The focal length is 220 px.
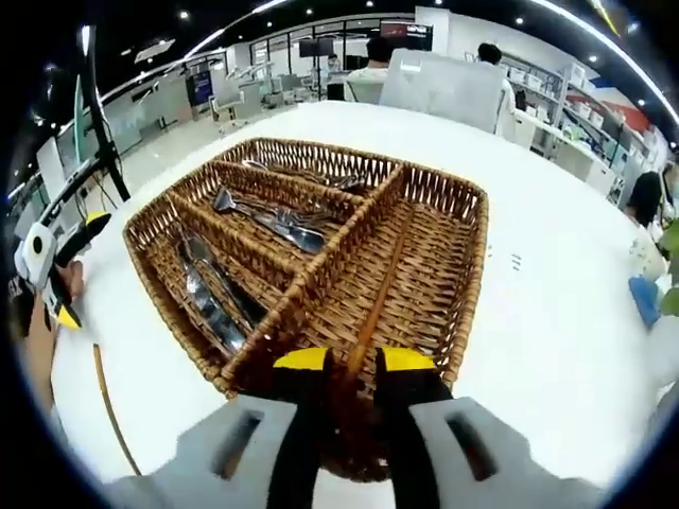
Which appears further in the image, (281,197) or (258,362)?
(281,197)

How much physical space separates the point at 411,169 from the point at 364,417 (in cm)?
22.6

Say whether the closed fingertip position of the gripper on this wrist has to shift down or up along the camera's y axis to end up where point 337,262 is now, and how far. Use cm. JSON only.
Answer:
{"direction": "up", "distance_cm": 4.4}

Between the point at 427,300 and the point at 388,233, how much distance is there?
0.08 metres

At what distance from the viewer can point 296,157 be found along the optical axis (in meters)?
0.29

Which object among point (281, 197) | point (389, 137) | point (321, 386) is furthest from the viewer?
point (389, 137)

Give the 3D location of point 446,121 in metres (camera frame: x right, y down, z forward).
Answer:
(0.313, -0.409, 0.598)

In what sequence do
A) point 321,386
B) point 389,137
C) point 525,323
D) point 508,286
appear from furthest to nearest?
point 389,137
point 508,286
point 525,323
point 321,386

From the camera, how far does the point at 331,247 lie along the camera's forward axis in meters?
0.14

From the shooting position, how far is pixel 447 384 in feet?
0.27

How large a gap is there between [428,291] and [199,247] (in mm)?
229

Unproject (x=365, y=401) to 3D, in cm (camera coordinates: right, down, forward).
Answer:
(0.9, 9.5, 11.3)

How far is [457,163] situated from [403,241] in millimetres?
256

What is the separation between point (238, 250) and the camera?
0.17 m

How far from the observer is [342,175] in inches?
10.74

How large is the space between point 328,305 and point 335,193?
97mm

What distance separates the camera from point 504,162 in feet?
1.28

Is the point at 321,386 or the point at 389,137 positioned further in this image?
the point at 389,137

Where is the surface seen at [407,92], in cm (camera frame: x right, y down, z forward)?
(22.0, -58.6, 68.4)

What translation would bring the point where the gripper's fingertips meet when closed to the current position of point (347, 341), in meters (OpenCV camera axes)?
(-0.013, 0.010, 0.015)

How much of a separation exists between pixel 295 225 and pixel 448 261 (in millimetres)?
149

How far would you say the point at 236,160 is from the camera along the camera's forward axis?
0.976 ft

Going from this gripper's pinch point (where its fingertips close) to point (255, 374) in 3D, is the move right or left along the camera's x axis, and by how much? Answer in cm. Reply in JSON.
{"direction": "left", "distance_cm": 6.5}

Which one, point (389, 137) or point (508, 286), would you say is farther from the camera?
point (389, 137)

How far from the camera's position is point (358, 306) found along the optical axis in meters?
0.16

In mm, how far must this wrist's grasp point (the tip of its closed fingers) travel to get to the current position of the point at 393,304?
41

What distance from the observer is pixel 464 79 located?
545 mm
